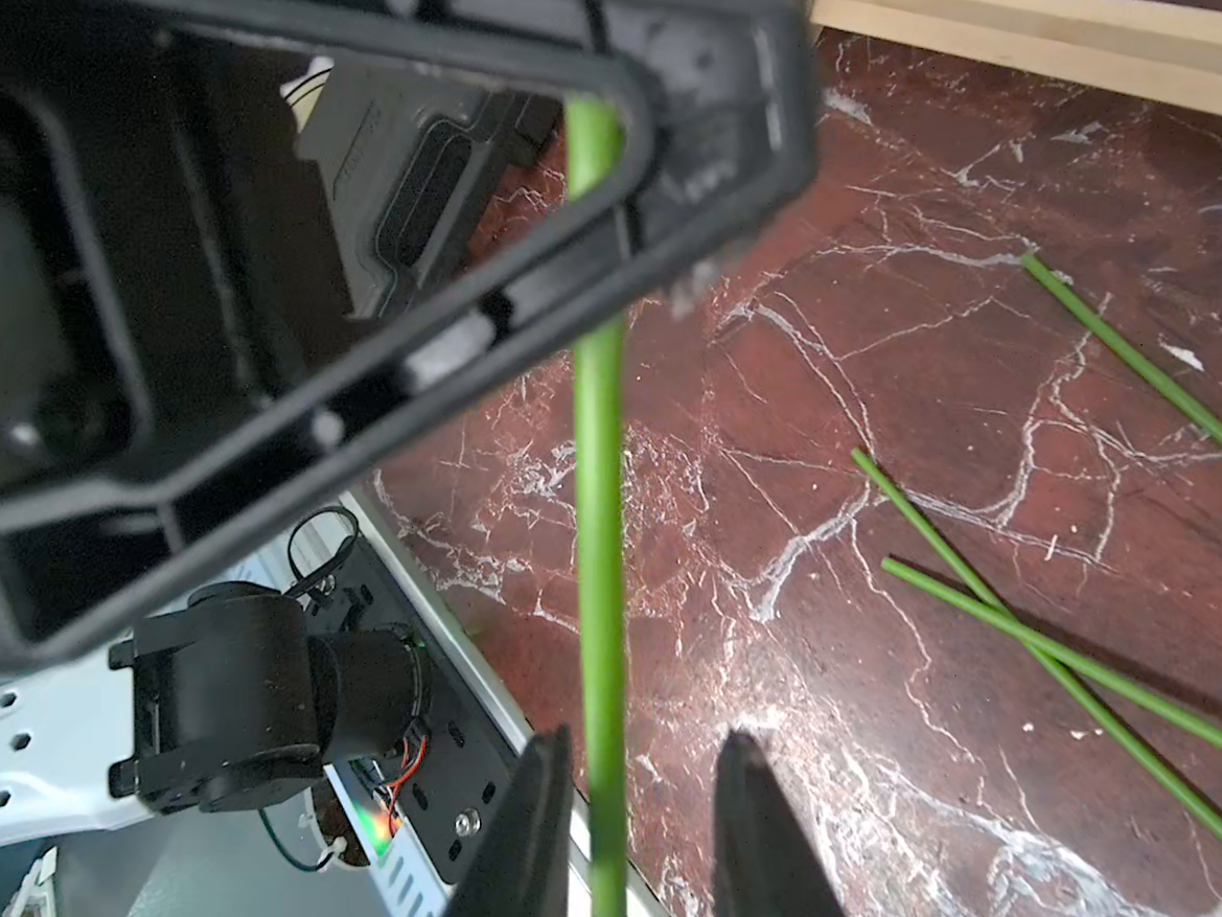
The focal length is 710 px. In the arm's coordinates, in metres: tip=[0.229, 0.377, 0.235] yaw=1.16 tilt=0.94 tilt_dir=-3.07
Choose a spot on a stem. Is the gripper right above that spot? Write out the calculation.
Stem: pixel (1156, 377)
Going straight down, the gripper lands at: (637, 768)
Error right in the image: about 0.086 m
Error up in the image: about 0.098 m
Image right, in the arm's axes = (cos(yaw), sin(yaw)) = (cos(1.16), sin(1.16)) = (0.399, 0.917)
Image up, in the arm's axes = (-sin(yaw), cos(yaw)) = (-0.917, 0.399)
Move = error right * image right + error up * image up = 0.086 * (0.399, 0.917) + 0.098 * (-0.917, 0.399) = (-0.056, 0.118) m
New position = tip + move = (0.229, 0.377) + (-0.056, 0.118) = (0.173, 0.495) m
Distance to move = sqrt((-0.056)^2 + 0.118^2) = 0.131 m
Lined up (within 0.02 m)? 0.131 >= 0.02, so no
